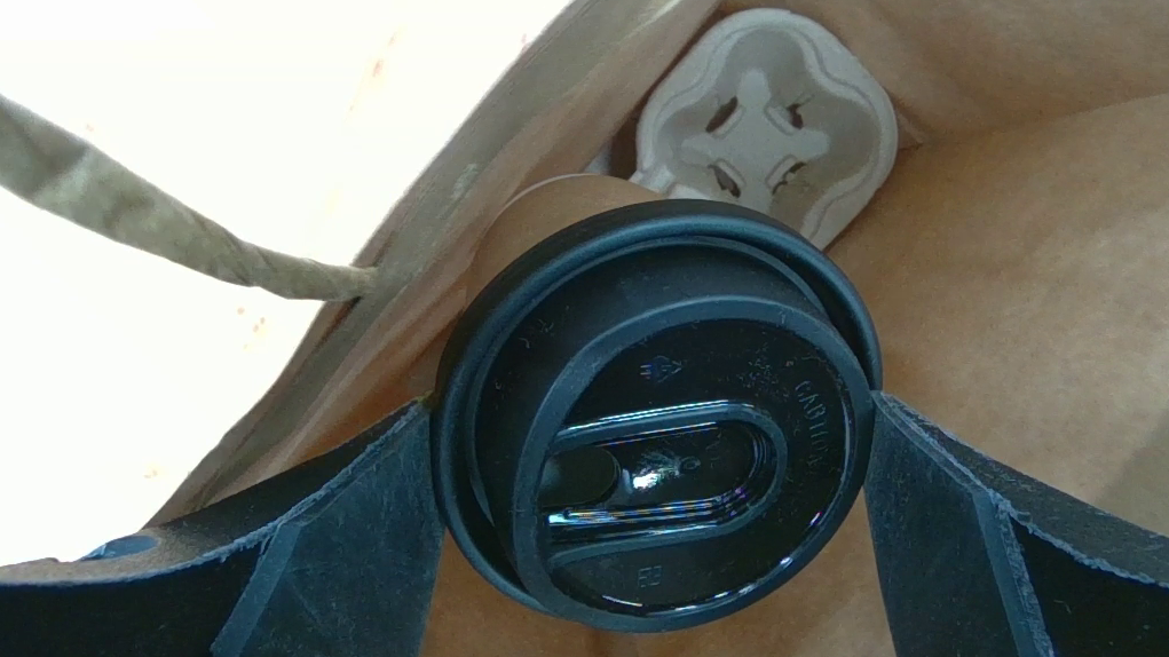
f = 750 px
is the black lid at (662,357) thinner than 200 mm across
Reply YES or NO.
Answer: YES
Give the depth of the black lid at (662,357) relative to the camera. In millimetres, please. Roughly is fine.
Answer: ~121 mm
